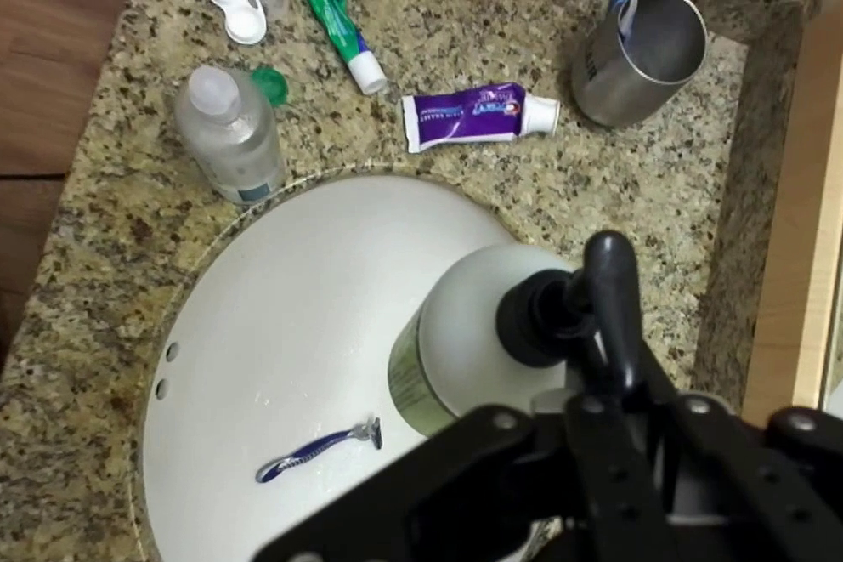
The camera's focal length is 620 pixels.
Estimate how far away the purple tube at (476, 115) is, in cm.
52.9
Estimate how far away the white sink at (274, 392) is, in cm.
49.2
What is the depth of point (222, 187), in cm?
45.4
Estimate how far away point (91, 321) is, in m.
0.465
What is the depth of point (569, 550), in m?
0.091
